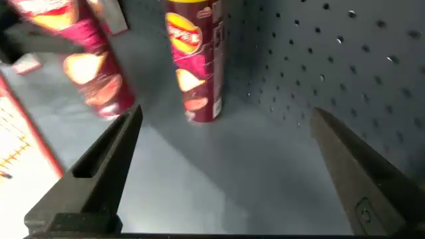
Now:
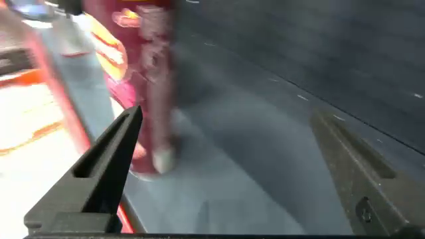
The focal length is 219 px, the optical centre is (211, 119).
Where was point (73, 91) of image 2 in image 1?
[36, 124]
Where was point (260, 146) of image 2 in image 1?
[223, 146]
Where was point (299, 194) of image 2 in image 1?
[259, 190]
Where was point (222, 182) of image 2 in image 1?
[189, 193]
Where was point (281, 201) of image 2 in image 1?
[242, 201]
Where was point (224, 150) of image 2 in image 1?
[190, 158]
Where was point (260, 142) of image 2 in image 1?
[223, 142]
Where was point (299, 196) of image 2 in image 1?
[259, 193]
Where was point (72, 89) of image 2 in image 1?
[34, 121]
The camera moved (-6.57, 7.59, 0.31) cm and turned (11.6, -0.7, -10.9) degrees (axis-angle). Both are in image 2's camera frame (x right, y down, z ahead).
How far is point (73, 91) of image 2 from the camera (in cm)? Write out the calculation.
Match in image 1: (36, 124)
Lens distortion: small
With the camera's turn undone = (36, 124) rotated by (-11.6, 0.7, 10.9) degrees = (37, 135)
Parallax in y = 135 - 91 = 44 px
Pixels from centre = 135 - 119 = 16 px
Depth = (focal length × move down - pixels from centre × move ahead) / parallax = (219 × 7.59 - 16 × 0.31) / 44 = (1662.21 - 4.96) / 44 = 1657.25 / 44 = 37.7 cm
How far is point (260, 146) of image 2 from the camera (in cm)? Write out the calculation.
Match in image 1: (223, 146)
Lens distortion: small
With the camera's turn undone = (223, 146) rotated by (-11.6, 0.7, 10.9) degrees = (216, 195)
Parallax in y = 195 - 146 = 49 px
Pixels from centre = 195 - 119 = 76 px
Depth = (focal length × move down - pixels from centre × move ahead) / parallax = (219 × 7.59 - 76 × 0.31) / 49 = (1662.21 - 23.56) / 49 = 1638.65 / 49 = 33.4 cm
